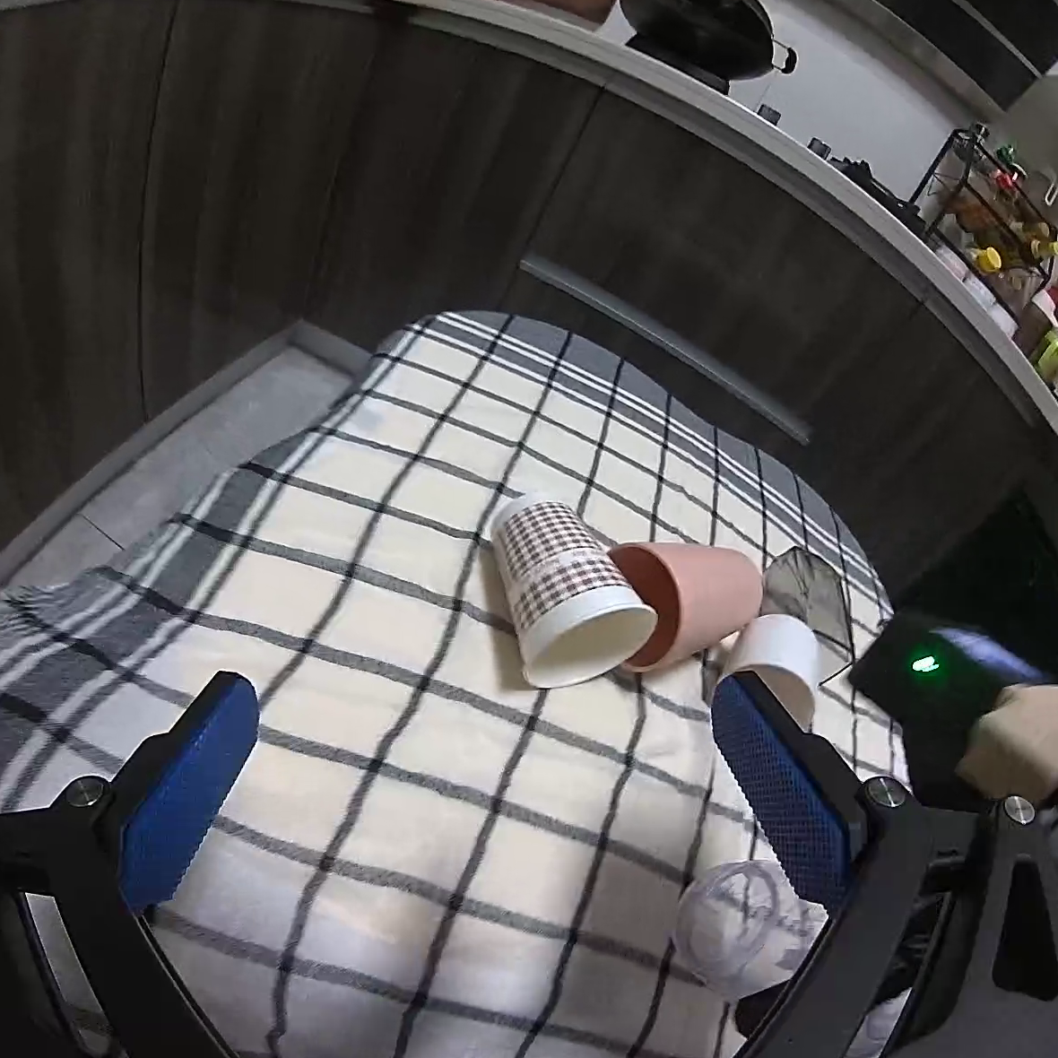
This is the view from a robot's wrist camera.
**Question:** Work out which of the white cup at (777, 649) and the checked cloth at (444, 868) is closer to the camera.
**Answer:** I'd say the checked cloth.

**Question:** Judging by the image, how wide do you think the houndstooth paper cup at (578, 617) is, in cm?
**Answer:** Close to 5.9 cm.

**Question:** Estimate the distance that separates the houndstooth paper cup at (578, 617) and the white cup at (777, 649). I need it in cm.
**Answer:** Close to 14.7 cm.

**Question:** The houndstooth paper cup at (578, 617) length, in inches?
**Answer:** Somewhere around 4.1 in.

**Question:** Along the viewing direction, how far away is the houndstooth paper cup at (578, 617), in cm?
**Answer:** 25.2 cm.

